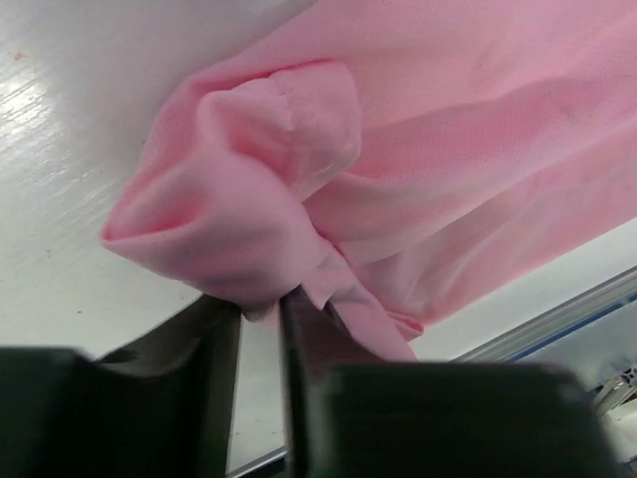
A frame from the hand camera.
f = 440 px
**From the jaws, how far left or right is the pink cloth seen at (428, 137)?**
5.5 centimetres to the right

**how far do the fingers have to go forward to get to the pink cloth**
approx. 3.3 centimetres

